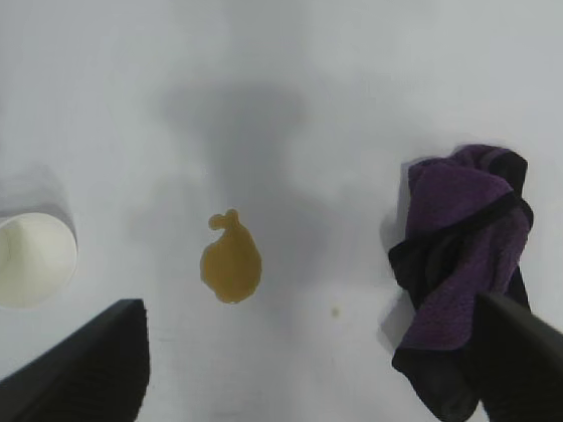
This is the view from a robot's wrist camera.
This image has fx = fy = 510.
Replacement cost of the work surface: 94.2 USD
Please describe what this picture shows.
The picture shows a pale surface with a crumpled purple and black fabric item on the right, a small amber-coloured patch near the middle, a white rounded object at the left edge, and dark, blurred gripper parts at the bottom.

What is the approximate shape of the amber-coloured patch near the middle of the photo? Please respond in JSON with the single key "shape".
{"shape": "teardrop"}

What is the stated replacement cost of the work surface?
94.2 USD

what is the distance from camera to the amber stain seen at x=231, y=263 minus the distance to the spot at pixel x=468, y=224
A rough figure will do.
0.08 meters

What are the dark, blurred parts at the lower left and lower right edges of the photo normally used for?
Grasping objects

